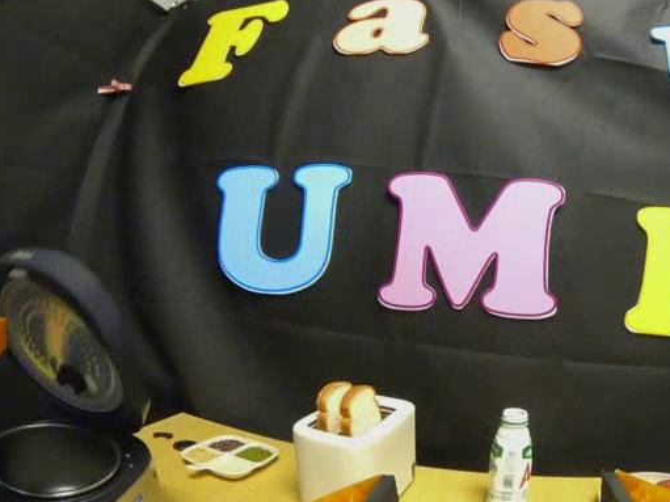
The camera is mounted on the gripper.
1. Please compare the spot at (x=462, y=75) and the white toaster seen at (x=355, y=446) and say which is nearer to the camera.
the white toaster seen at (x=355, y=446)
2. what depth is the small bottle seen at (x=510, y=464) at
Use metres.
around 0.490 metres
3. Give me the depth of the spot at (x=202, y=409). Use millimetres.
around 933 millimetres
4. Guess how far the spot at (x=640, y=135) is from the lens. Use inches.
around 28.7 inches
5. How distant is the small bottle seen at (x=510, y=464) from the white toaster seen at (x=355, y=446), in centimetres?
around 22.6 centimetres
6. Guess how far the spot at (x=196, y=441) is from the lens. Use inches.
around 31.8 inches
